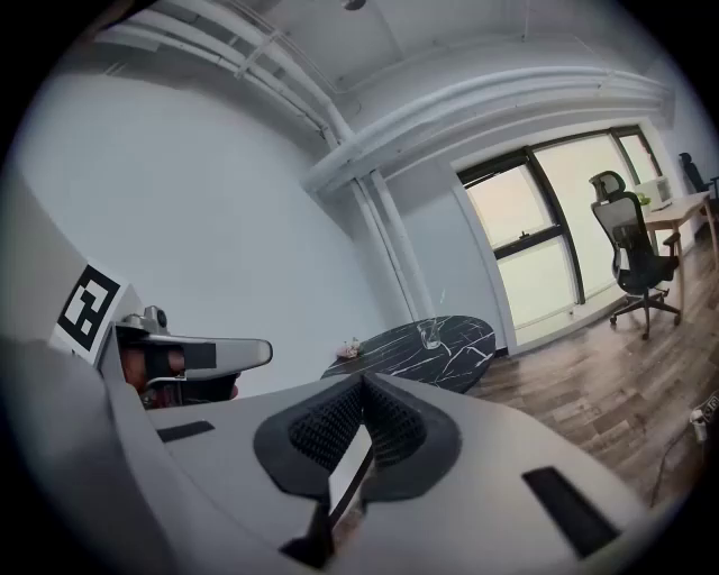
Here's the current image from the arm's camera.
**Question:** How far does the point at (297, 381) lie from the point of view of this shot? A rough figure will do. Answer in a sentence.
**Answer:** The point at (297, 381) appears at a camera distance of 76 cm.

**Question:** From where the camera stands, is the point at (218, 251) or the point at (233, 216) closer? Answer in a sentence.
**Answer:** Between the point at (218, 251) and the point at (233, 216), the one closer to the camera is the point at (218, 251).

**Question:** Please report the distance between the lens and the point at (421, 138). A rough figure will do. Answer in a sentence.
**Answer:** The point at (421, 138) appears at a camera distance of 106 cm.

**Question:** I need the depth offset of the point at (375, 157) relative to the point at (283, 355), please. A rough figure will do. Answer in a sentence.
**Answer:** Relative to the camera, the point at (375, 157) is deeper than the point at (283, 355) by 44 cm.

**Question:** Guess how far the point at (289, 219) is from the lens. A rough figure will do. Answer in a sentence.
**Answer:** The range from the camera to the point at (289, 219) is 105 cm.

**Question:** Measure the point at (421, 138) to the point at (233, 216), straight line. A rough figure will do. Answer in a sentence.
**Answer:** The distance of the point at (421, 138) from the point at (233, 216) is about 145 cm.

